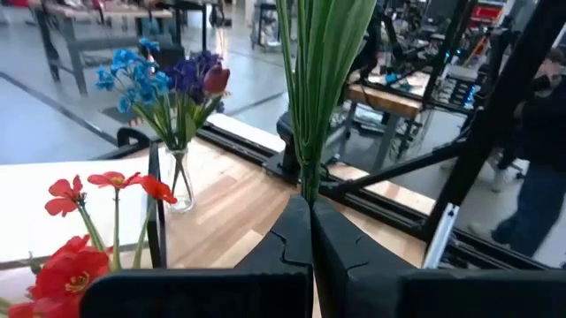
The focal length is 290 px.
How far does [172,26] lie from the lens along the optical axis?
3638 millimetres

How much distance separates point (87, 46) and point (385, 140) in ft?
10.762

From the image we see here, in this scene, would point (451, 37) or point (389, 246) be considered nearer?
point (389, 246)

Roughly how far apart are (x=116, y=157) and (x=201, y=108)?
1.230ft

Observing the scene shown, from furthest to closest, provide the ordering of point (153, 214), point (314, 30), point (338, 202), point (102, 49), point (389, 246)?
point (102, 49), point (338, 202), point (389, 246), point (153, 214), point (314, 30)

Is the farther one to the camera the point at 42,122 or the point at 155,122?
the point at 42,122

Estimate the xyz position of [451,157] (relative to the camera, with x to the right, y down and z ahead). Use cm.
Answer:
(30.9, -0.7, 52.9)

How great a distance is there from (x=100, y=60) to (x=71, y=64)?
313mm

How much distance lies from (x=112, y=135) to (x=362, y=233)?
9.462ft

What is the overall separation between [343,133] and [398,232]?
2019mm

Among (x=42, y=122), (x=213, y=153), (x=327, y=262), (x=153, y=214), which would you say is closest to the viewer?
(x=327, y=262)

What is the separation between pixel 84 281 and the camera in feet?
0.526

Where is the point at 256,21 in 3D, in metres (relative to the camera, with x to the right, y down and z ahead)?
(-0.492, -2.438, 4.963)

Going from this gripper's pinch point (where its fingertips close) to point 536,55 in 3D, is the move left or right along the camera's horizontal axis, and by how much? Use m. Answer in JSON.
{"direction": "right", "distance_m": 0.358}

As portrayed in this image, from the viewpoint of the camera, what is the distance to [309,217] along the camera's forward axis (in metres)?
0.088

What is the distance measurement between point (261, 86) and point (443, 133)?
233.4 cm

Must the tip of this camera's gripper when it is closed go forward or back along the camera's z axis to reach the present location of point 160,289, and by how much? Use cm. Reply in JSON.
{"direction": "back", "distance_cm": 7.4}

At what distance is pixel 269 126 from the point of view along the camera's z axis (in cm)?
298.6

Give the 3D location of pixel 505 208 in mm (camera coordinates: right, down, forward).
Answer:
(1788, 378, 2298)

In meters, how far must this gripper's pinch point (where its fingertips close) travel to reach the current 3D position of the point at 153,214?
0.292

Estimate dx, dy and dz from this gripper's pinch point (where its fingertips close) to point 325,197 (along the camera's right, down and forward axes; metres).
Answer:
(0.093, 0.072, 0.614)

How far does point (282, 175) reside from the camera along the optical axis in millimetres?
746

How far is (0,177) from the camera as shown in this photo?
0.403 meters

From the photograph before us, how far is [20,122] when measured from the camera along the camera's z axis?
2465 mm

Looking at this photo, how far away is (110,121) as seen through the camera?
2.707 meters

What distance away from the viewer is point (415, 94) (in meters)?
1.627
